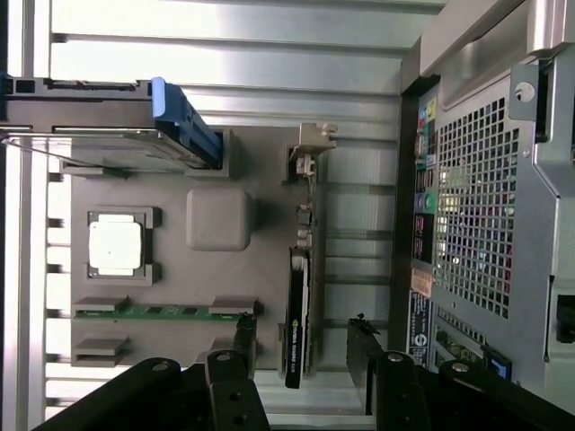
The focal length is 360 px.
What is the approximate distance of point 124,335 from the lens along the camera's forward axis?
0.304m

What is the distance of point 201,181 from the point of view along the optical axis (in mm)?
300

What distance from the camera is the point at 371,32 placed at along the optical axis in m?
0.304

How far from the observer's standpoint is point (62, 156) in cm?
21.9

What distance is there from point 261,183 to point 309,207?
0.077 meters

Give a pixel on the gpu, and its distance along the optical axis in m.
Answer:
[300,296], 0.230 m

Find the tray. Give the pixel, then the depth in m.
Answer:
(260,180), 0.303 m

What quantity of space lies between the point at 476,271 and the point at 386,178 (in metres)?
0.131

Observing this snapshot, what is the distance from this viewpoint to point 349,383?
0.313 meters

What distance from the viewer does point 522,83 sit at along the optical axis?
0.154 metres

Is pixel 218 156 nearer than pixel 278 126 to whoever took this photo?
Yes

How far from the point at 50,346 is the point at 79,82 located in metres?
0.264

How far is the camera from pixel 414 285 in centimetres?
28.5

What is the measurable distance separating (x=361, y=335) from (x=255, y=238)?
0.184 metres

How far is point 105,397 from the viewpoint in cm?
8.2

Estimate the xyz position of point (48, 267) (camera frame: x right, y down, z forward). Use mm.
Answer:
(-211, 42, 309)

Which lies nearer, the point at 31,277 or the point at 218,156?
the point at 218,156

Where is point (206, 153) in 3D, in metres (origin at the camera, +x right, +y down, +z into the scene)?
(-0.052, -0.043, 0.230)

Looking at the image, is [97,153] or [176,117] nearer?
[176,117]
